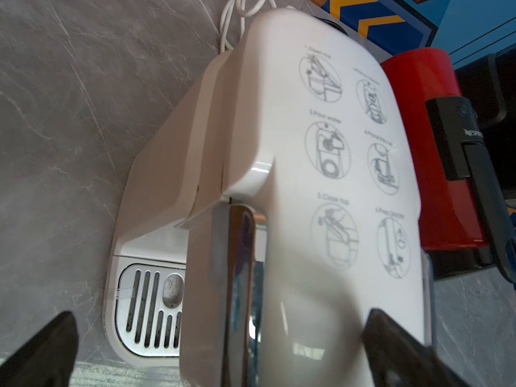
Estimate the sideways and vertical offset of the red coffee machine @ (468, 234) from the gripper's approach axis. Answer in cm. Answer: 20.4 cm to the right and 7.3 cm down
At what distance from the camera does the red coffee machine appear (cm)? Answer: 24.2 cm
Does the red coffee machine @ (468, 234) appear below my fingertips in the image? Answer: no
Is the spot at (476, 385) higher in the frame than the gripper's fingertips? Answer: no
